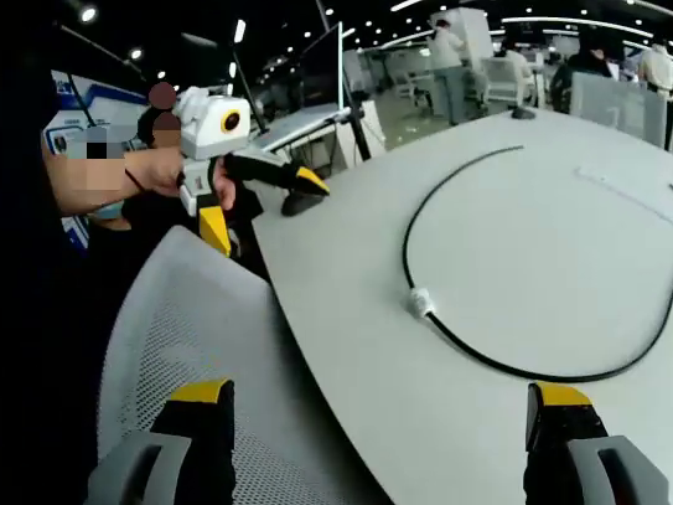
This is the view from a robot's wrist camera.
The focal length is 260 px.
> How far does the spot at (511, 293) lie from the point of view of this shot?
The depth is 22.6 centimetres.
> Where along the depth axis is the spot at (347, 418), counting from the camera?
Depth: 19.3 centimetres.
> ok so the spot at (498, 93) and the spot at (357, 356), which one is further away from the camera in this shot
The spot at (498, 93) is more distant.
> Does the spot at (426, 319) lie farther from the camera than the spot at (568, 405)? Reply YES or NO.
YES.
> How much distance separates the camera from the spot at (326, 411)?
Somewhere near 22.1 centimetres.
